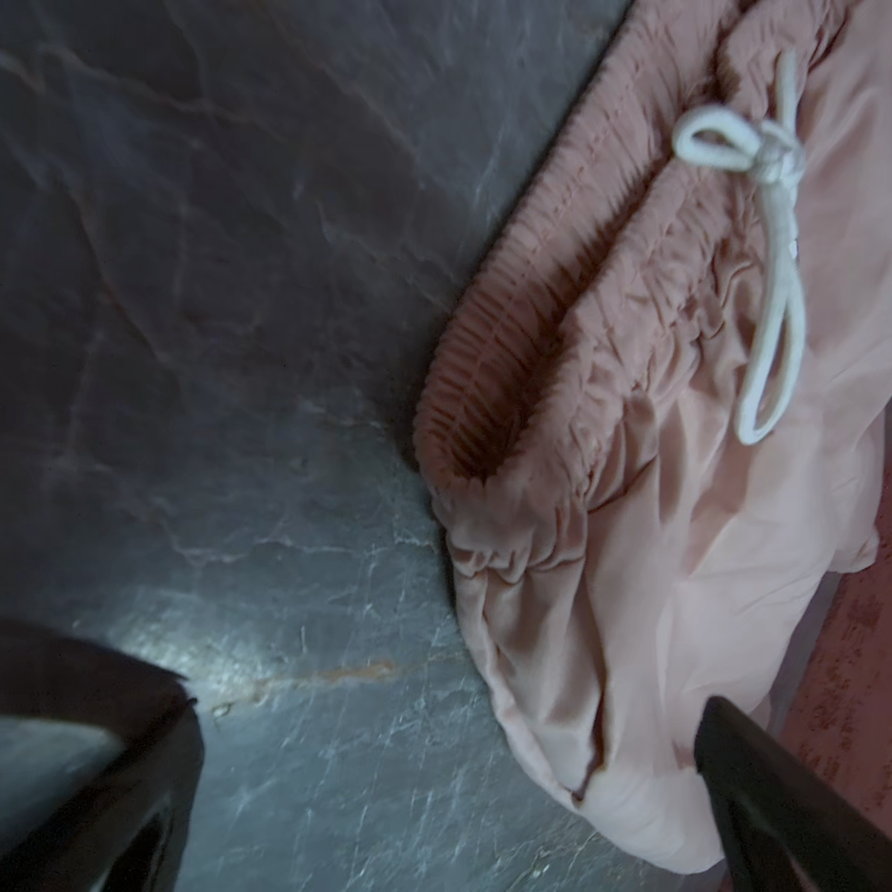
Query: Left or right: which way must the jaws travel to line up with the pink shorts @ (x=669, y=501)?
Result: right
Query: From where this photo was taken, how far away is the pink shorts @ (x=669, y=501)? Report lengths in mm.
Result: 139 mm
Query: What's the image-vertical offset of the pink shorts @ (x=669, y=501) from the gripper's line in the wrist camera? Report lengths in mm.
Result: 12 mm up
